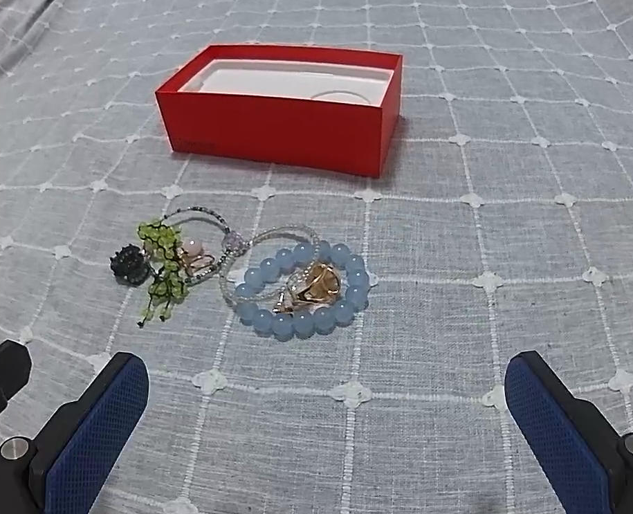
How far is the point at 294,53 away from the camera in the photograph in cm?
33.1

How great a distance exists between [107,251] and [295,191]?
0.461 feet

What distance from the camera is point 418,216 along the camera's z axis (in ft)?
0.879

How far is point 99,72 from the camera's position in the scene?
496 mm

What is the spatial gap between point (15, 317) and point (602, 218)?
0.414 metres

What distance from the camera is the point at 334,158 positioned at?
0.297 metres

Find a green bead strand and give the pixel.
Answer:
(160, 268)

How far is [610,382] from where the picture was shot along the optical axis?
6.89 inches

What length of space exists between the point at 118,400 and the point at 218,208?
213 millimetres

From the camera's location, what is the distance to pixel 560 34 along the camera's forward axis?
45.0 centimetres

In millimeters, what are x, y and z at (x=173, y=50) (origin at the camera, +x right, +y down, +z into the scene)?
(-197, -277, 507)

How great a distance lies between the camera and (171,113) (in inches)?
12.19

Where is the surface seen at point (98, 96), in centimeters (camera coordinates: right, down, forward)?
(-26.8, -19.1, 44.2)

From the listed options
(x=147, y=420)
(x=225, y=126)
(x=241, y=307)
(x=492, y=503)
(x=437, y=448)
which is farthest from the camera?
(x=225, y=126)

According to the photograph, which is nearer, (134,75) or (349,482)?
(349,482)

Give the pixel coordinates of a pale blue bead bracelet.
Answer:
(306, 289)

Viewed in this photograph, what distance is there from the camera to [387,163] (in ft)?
1.010

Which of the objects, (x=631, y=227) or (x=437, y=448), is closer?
(x=437, y=448)

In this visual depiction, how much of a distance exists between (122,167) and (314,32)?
12.68 inches

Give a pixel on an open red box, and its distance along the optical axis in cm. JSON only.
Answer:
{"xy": [285, 130], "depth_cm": 28.9}
